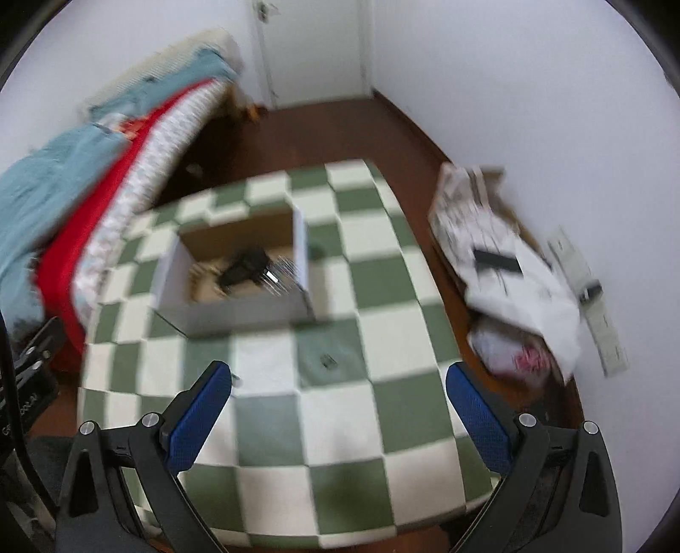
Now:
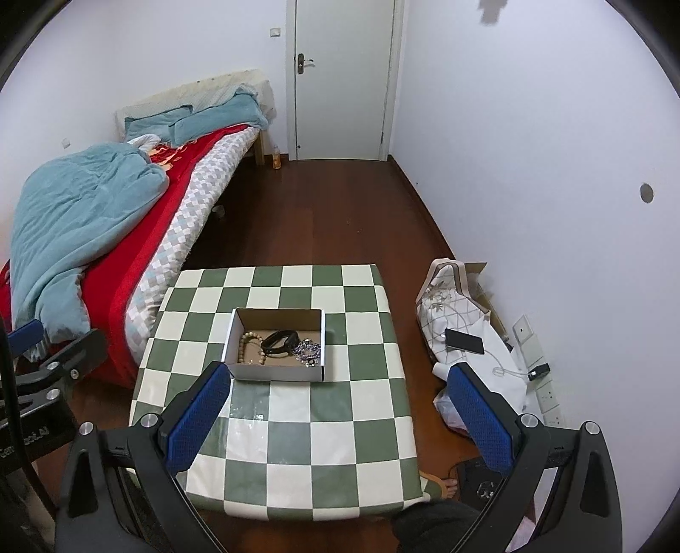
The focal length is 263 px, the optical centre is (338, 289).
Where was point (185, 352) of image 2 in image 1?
[132, 314]
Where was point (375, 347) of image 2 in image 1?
[391, 263]
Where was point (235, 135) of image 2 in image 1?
[200, 88]
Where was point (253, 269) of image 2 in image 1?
[209, 191]
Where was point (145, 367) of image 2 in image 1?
[90, 342]
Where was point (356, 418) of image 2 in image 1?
[375, 374]
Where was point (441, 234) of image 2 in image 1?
[445, 155]
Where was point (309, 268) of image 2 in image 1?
[281, 174]
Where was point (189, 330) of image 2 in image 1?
[138, 285]
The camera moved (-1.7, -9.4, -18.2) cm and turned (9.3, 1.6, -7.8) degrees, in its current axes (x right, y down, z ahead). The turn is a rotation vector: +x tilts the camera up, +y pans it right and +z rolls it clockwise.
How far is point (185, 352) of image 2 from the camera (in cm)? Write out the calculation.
Same point in image 1: (132, 314)
Lens distortion: too large to triangulate
Estimated depth ≈ 48.8 cm
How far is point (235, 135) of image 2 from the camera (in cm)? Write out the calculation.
Same point in image 1: (200, 88)
Lens distortion: too large to triangulate
Estimated depth ≈ 141.4 cm
